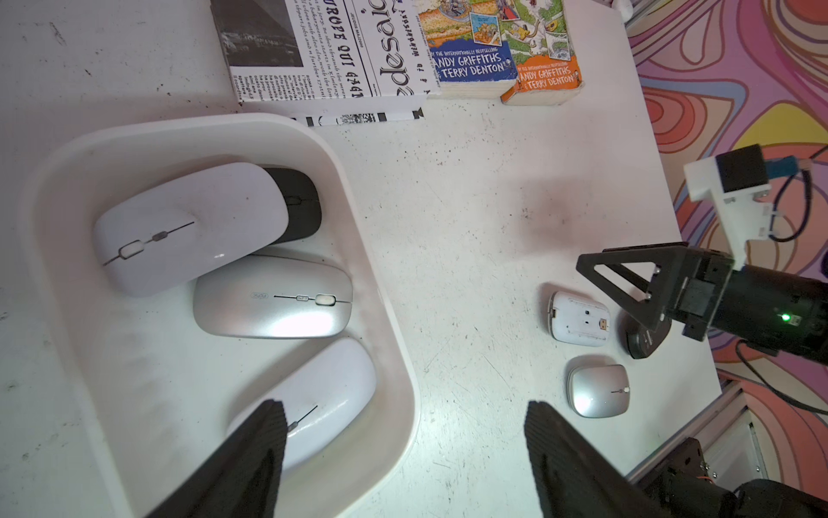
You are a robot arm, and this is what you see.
To get to the white storage box at pixel column 165, row 380, must the black mouse at pixel column 297, row 187 move right or left in the picture? -> left
hey, quick one: which side does the silver mouse at pixel column 265, row 297 need to scoot toward to be centred horizontally in the picture? -> right
Tell me if the fingertips are on the left or right side of the white mouse at pixel column 194, row 223 as seen in the image. -> right
To put the silver mouse at pixel column 265, row 297 at the white storage box at pixel column 165, row 380, which way in the frame must it move? Answer with up or down. -> down
